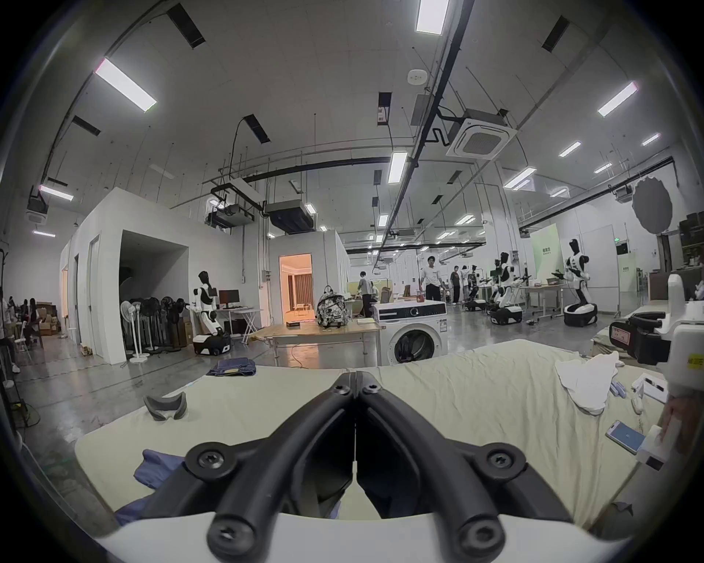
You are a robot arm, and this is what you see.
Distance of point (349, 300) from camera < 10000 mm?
yes

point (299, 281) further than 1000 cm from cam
no

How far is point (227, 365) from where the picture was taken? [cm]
about 100.0 cm

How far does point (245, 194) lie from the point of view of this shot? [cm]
about 414.8 cm

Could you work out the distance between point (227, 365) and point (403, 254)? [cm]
about 768.4 cm

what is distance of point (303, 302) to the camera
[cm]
about 679.9 cm

